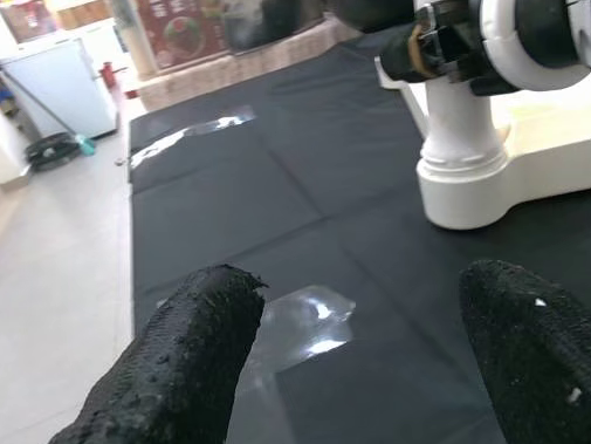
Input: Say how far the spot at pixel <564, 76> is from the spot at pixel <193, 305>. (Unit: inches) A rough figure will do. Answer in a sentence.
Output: A straight line from the spot at pixel <564, 76> to the spot at pixel <193, 305> would be 7 inches long.
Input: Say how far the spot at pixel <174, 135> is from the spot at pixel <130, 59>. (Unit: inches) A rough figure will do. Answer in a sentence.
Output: A straight line from the spot at pixel <174, 135> to the spot at pixel <130, 59> would be 22 inches long.
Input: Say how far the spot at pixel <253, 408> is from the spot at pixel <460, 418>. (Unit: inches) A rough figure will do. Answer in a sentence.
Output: A straight line from the spot at pixel <253, 408> to the spot at pixel <460, 418> would be 4 inches long.
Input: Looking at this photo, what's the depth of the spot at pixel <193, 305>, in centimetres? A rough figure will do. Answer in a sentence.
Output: Along the camera's viewing axis, the spot at pixel <193, 305> is 8 centimetres out.
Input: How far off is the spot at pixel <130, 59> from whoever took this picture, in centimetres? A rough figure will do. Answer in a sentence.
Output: The spot at pixel <130, 59> is at a depth of 112 centimetres.
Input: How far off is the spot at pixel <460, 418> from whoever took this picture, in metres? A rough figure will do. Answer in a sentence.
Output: Looking through the camera, the spot at pixel <460, 418> is about 0.19 metres away.
